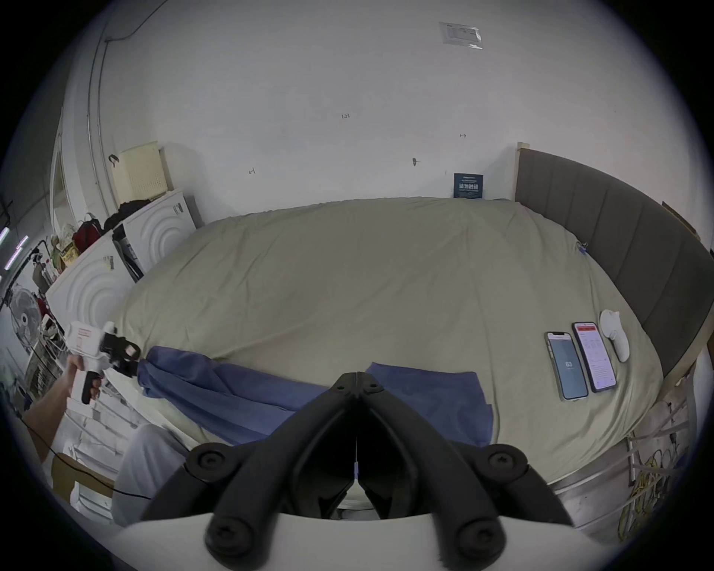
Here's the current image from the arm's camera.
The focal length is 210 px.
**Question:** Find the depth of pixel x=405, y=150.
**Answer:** 37.6 in.

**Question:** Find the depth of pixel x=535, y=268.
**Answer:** 17.0 in.

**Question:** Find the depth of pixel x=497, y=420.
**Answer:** 8.4 in.

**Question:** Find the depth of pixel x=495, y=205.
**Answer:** 32.0 in.

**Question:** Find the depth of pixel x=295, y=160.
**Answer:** 41.6 in.

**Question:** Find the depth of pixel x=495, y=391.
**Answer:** 9.7 in.

